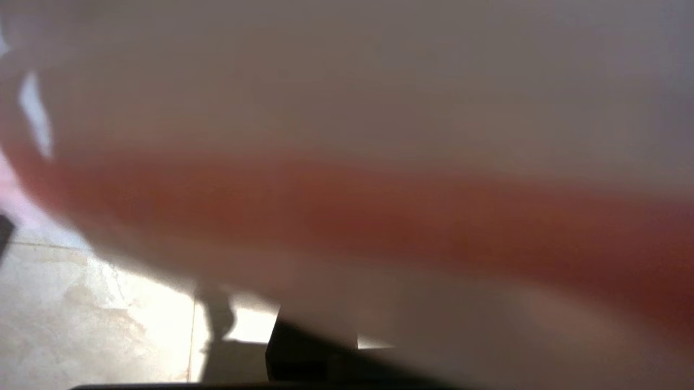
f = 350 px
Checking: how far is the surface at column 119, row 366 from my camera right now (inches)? Approx. 18.0 inches.
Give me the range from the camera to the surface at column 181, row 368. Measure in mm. Approx. 480 millimeters.
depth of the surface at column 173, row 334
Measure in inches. Approx. 18.0 inches.
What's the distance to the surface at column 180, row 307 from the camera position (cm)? Approx. 44.1 centimeters.
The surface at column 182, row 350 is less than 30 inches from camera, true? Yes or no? Yes.
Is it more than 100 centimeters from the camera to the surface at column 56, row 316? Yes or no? No.
